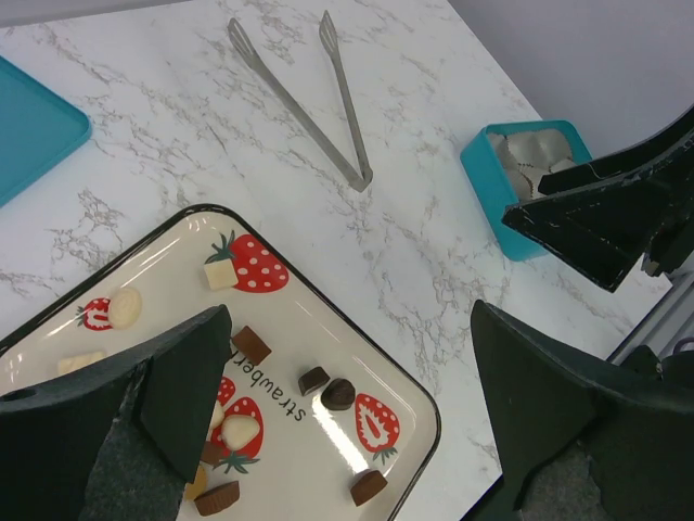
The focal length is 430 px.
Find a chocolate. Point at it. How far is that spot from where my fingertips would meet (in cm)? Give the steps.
Where the fingertips would meet: pixel (348, 314), depth ≈ 14.9 cm
Chocolate: pixel (317, 377), depth ≈ 40.5 cm
Forward = object depth - fingertip depth = 40.5 - 14.9 = 25.6 cm
Right of the fingertips ≈ -3.3 cm
Down from the fingertips ≈ 9.1 cm
Straight-line distance = sqrt(forward^2 + right^2 + down^2) = sqrt(25.6^2 + (-3.3)^2 + 9.1^2) = 27.4 cm
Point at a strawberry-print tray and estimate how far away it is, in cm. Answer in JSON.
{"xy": [297, 471], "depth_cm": 39.0}
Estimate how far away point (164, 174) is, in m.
0.460
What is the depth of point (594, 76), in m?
0.680
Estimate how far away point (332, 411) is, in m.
0.421
